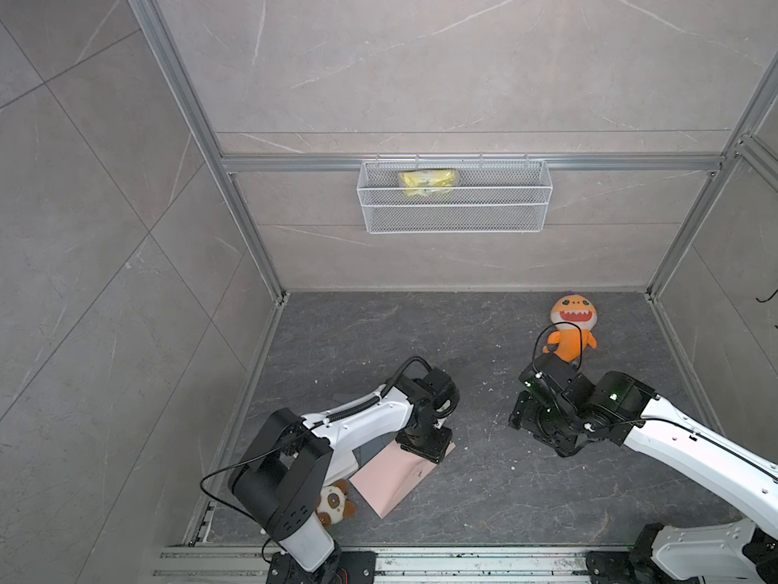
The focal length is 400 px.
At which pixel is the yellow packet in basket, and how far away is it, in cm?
(429, 184), 85.3 cm
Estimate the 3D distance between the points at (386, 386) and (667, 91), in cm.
83.9
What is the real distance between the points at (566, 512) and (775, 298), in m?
0.624
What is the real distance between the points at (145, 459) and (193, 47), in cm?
80.1
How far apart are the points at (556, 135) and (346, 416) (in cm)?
77.2
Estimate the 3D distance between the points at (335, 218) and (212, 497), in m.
0.781
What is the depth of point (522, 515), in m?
0.822
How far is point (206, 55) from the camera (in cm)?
77.9
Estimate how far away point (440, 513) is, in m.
0.824
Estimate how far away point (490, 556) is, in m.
0.784
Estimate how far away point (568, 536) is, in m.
0.798
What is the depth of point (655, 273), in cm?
121.9
